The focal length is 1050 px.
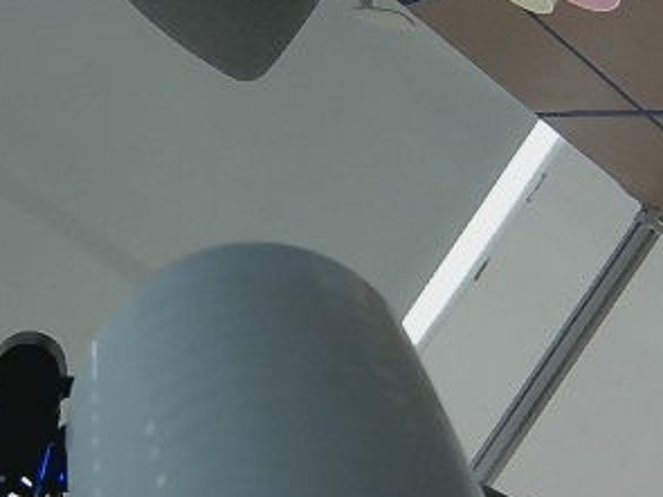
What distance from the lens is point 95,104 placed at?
90.04 inches

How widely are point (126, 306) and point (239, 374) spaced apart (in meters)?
0.038

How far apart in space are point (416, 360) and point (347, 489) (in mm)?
45

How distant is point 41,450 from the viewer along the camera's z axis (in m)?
0.401

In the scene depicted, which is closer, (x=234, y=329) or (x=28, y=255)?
(x=234, y=329)

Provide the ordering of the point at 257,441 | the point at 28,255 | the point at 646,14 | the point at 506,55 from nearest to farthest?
the point at 257,441 → the point at 646,14 → the point at 506,55 → the point at 28,255

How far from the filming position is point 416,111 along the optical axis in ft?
8.150

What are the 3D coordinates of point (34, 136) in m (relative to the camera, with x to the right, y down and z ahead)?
(-0.655, -0.249, 2.262)

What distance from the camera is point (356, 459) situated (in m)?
0.133

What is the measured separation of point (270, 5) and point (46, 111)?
0.563 meters

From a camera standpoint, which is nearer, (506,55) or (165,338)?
(165,338)

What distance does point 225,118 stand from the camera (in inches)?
93.25

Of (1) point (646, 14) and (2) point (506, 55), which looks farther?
(2) point (506, 55)

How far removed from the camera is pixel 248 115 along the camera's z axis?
238.1 centimetres

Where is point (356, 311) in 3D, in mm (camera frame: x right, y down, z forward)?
(4, 10, 168)

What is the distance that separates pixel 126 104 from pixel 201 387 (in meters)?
2.229

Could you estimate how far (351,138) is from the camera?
2454 millimetres

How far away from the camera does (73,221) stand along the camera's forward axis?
7.588ft

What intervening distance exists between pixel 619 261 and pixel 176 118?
1.043m

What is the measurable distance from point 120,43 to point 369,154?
0.630 meters

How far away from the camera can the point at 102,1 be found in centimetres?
225.9

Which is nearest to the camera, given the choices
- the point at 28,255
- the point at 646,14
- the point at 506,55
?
the point at 646,14

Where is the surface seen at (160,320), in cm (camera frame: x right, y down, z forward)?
(-2.7, 1.2, 16.6)
